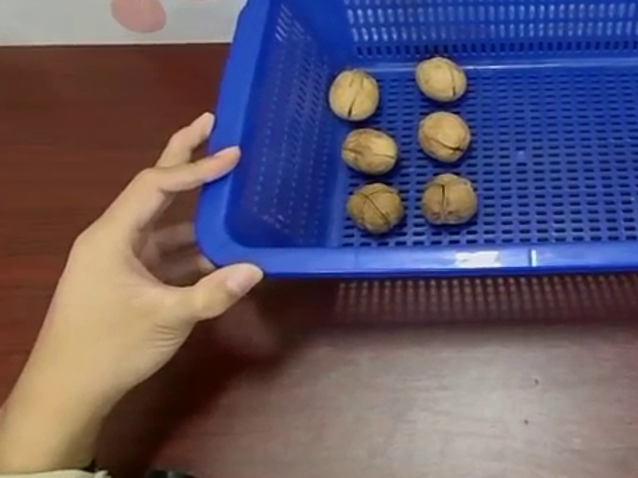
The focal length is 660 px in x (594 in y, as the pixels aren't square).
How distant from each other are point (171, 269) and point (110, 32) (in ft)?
0.917

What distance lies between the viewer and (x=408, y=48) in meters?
0.523

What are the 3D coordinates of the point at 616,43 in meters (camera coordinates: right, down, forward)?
(0.226, -0.170, 0.472)

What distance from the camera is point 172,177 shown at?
376 millimetres

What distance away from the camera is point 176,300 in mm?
361

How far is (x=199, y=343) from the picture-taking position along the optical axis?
0.465 meters

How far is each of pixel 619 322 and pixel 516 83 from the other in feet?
0.714

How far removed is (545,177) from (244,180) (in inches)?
7.89

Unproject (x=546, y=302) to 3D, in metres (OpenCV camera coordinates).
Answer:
(0.145, 0.048, 0.415)

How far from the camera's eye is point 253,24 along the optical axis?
43.6 centimetres

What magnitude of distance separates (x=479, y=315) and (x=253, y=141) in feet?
0.600

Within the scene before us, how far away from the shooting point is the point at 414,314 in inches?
17.07

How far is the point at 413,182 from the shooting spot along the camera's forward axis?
472 millimetres

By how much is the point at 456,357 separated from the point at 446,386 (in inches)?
0.81

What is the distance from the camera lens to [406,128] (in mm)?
497

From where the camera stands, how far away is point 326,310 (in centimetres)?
44.8

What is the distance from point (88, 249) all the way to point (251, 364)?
0.428 feet

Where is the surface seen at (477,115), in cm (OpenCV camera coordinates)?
(11.5, -10.3, 48.3)
